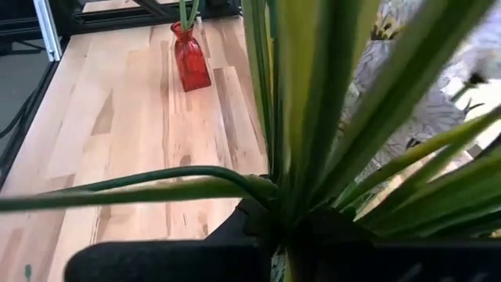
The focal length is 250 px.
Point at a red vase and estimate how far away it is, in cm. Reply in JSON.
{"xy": [190, 59], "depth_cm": 44.3}
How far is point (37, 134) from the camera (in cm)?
40.6
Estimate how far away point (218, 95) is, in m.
0.462
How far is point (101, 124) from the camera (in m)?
0.418
